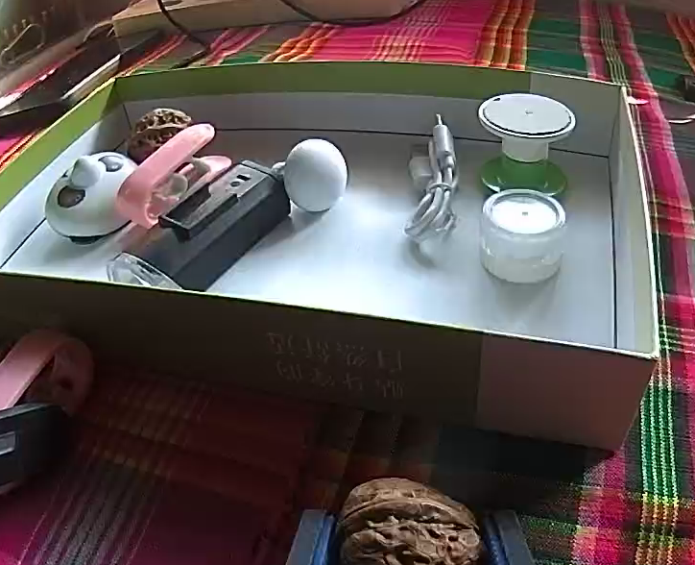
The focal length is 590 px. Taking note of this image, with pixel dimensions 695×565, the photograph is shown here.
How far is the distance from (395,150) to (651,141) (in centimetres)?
12.1

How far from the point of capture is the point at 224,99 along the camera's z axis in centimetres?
27.0

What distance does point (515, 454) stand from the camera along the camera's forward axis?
0.135 metres

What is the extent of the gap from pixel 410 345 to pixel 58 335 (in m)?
0.105

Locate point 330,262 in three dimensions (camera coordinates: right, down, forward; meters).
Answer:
(-0.006, -0.007, 0.196)

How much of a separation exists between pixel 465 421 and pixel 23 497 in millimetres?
125

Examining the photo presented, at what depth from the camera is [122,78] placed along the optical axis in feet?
0.910

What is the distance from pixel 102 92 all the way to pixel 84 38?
0.342 m

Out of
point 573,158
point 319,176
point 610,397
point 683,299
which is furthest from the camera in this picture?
point 573,158

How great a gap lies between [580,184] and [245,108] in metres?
0.154

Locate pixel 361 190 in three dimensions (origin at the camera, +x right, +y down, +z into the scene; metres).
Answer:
(0.005, -0.035, 0.226)

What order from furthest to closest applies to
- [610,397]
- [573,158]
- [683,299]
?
[573,158] → [683,299] → [610,397]

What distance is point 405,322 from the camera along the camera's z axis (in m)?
0.123

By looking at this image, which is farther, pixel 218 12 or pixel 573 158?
pixel 218 12

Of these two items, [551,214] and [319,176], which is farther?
[319,176]

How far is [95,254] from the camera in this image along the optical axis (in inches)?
8.66

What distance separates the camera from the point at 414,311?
17.5cm

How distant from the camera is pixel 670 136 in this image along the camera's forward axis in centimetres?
25.1

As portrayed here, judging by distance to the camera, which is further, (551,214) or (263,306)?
(551,214)

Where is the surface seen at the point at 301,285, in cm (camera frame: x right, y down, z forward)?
(-1.5, 0.1, 19.0)

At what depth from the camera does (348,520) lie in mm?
105

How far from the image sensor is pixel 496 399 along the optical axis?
0.131 m

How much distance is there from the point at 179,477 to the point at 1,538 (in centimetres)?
5.8
